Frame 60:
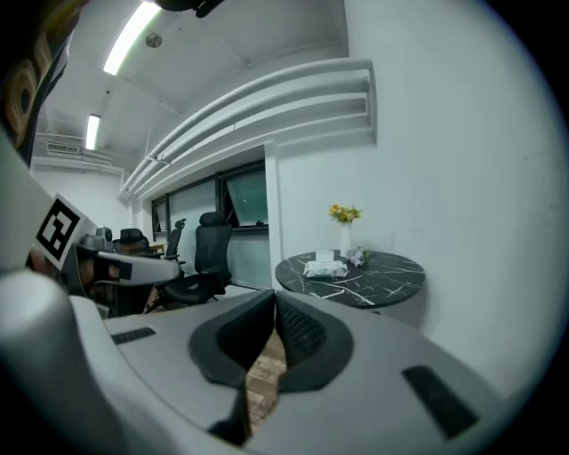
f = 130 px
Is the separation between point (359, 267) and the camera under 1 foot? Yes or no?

no

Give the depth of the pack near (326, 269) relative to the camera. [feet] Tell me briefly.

About 1.8 feet.

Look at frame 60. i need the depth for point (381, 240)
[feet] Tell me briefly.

Roughly 3.1 feet.

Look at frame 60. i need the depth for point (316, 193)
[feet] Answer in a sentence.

That's 3.8 feet.

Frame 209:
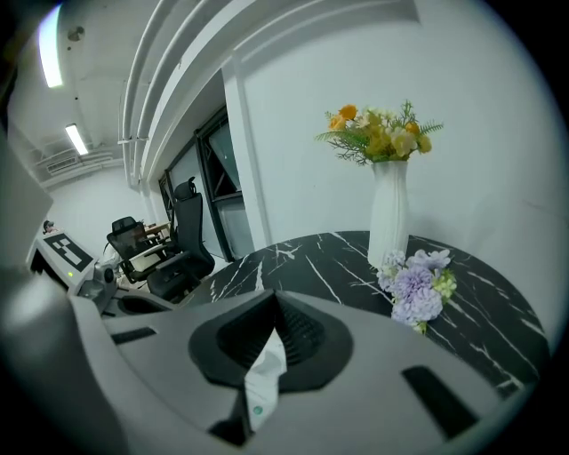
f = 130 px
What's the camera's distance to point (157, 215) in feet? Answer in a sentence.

The camera is 9.1 feet from point (157, 215).

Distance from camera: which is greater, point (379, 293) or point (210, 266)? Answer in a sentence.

Point (210, 266), it's more distant.

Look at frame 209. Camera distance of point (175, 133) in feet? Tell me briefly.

Close to 3.6 feet.

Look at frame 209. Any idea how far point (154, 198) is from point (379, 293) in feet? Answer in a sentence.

The distance is about 14.0 feet.

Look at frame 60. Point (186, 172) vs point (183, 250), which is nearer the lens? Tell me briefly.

Point (186, 172), by the look of it.

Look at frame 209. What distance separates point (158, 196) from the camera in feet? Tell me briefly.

9.0 feet from the camera.

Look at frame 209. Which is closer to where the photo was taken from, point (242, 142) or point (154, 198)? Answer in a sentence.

Point (242, 142) is closest.

